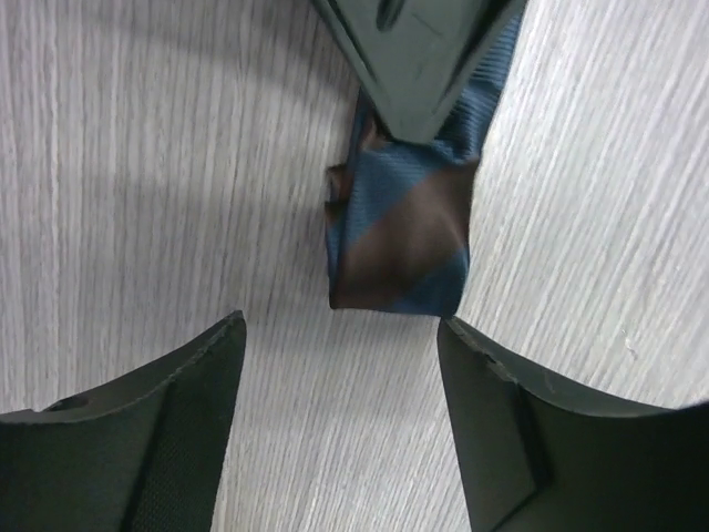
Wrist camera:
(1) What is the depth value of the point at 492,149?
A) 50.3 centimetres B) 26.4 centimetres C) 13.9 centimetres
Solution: C) 13.9 centimetres
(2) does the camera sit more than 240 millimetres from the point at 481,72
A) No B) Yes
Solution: A) No
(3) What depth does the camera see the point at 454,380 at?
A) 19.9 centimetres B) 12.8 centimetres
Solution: B) 12.8 centimetres
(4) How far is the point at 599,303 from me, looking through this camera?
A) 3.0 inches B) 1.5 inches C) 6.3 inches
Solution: C) 6.3 inches
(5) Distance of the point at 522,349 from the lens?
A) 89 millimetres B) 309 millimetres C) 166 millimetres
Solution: C) 166 millimetres
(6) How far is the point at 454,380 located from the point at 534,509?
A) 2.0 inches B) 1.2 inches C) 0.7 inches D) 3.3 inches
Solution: A) 2.0 inches
